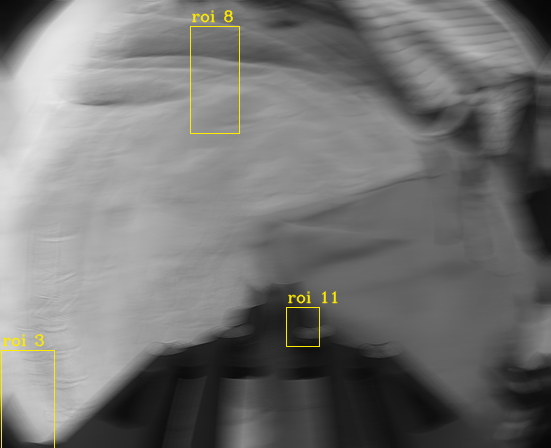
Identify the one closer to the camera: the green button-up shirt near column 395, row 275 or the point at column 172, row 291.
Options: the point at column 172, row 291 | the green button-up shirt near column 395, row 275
the point at column 172, row 291
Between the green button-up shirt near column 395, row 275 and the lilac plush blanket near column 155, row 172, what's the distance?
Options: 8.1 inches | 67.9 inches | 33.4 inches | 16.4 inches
8.1 inches
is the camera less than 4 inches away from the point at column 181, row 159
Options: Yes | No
No
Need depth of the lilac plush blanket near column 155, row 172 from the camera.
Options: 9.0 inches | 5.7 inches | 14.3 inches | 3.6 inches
5.7 inches
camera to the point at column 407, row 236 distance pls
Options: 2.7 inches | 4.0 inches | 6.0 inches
6.0 inches
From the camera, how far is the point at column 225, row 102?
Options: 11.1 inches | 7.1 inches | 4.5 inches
7.1 inches
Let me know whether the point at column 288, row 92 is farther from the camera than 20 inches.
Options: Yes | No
No
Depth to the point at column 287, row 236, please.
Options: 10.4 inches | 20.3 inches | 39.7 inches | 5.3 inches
5.3 inches
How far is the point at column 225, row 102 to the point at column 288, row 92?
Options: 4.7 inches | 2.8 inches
2.8 inches
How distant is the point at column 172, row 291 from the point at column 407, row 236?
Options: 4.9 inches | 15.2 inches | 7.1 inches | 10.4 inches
7.1 inches
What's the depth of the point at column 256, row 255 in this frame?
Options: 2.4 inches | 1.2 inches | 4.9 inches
4.9 inches
